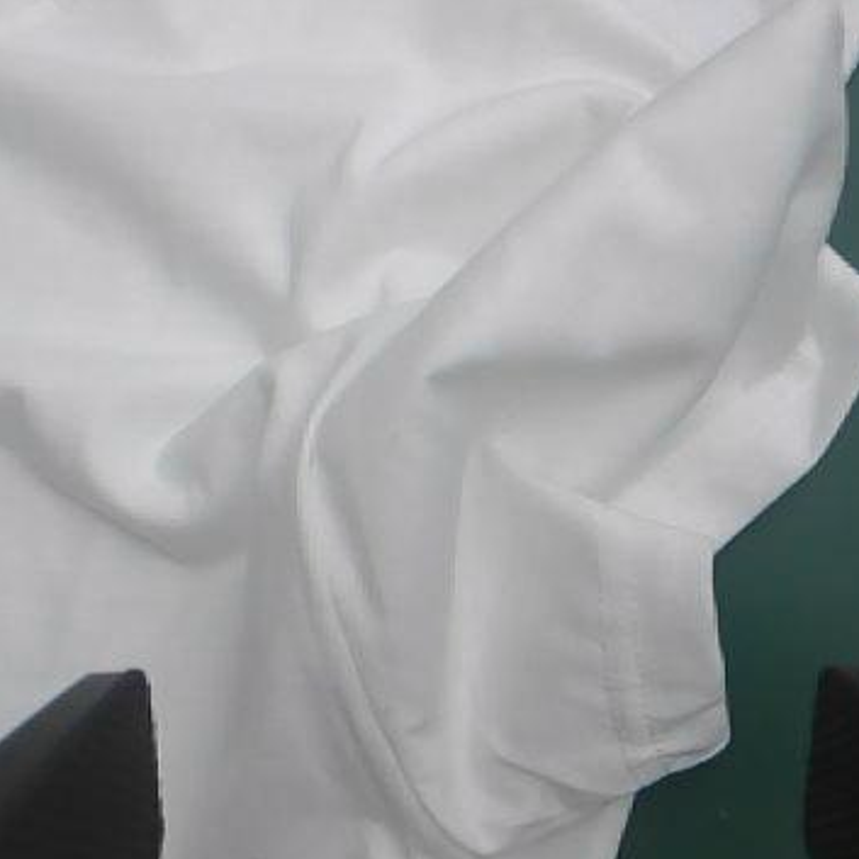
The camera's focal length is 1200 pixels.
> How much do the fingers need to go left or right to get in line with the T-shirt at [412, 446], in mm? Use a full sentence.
Measured left/right from the fingertips, the T-shirt at [412, 446] sits 11 mm to the left.
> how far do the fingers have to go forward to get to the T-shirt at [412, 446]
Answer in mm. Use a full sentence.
For the fingertips to be even with the T-shirt at [412, 446], the arm must advance 112 mm.
